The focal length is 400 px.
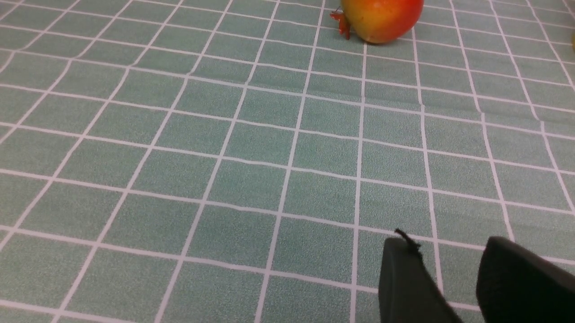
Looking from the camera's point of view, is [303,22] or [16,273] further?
[303,22]

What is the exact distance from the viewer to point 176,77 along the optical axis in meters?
0.341

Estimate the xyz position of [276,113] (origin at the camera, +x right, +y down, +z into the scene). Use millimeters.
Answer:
(-11, -42, 319)

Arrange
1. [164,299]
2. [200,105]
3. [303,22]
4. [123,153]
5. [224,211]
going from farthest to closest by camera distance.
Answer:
[303,22]
[200,105]
[123,153]
[224,211]
[164,299]

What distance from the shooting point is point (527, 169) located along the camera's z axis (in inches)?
11.76

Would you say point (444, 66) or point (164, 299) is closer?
point (164, 299)

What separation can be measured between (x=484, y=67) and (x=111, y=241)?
351 millimetres

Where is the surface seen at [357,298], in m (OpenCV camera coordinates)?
(0.037, 0.072, 0.223)

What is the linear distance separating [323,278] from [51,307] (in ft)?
0.465

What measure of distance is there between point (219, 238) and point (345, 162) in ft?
0.347

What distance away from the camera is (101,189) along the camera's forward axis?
0.259 meters

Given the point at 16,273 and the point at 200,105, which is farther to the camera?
the point at 200,105

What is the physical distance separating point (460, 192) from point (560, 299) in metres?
0.204

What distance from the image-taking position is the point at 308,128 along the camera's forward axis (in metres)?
0.310

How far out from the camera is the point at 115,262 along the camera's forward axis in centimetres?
22.6

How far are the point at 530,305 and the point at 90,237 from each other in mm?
221

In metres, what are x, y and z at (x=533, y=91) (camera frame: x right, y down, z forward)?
(0.219, -0.067, 0.365)

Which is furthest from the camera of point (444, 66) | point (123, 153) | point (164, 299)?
point (444, 66)

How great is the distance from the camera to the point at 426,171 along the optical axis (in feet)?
0.951

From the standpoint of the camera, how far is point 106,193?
0.257m

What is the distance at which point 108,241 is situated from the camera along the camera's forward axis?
0.769 feet

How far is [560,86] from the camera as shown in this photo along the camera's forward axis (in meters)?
0.374

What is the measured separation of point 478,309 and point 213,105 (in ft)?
0.751
